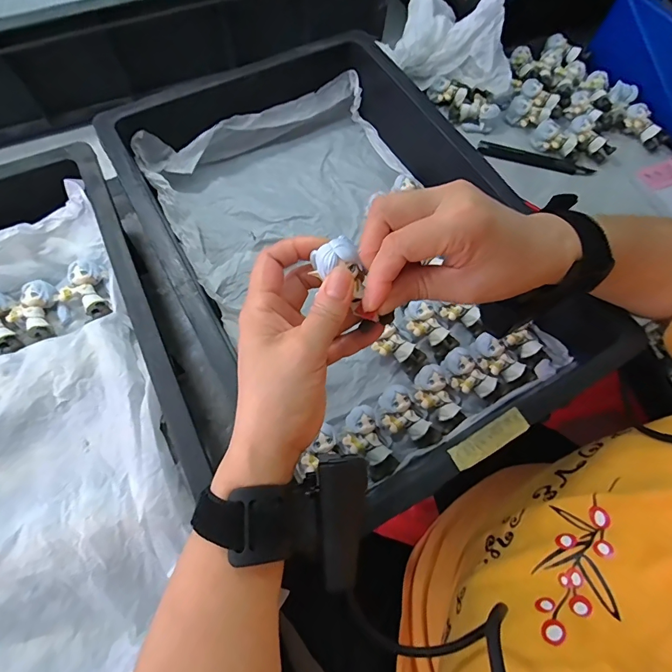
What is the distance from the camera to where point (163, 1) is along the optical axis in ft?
1.468

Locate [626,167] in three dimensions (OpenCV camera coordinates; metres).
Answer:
(0.357, -0.207, 0.501)

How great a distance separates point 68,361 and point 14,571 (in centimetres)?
14.9

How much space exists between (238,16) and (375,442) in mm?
532

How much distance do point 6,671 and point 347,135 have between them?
58.9cm

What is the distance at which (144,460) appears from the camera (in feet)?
0.969

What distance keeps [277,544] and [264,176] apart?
41.8 cm

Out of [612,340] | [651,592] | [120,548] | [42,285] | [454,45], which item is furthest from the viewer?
[454,45]

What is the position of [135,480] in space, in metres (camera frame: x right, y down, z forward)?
(-0.145, 0.104, 0.295)

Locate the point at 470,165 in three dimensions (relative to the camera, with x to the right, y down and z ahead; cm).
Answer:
(13.2, -16.8, 40.1)

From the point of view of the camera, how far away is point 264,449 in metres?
0.206

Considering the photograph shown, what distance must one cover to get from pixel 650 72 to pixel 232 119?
0.497m

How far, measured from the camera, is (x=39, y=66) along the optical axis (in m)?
0.448

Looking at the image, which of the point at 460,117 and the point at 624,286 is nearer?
the point at 624,286

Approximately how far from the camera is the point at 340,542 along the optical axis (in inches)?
9.27

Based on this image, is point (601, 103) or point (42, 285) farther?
point (601, 103)

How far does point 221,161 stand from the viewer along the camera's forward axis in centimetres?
49.5

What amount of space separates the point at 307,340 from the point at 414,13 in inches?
20.55

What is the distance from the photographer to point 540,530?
0.285 m

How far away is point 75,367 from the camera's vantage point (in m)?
0.330

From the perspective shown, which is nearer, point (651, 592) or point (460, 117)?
point (651, 592)

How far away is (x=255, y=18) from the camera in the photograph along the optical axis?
20.03 inches

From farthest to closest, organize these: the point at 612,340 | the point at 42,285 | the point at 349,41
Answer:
the point at 349,41 → the point at 42,285 → the point at 612,340
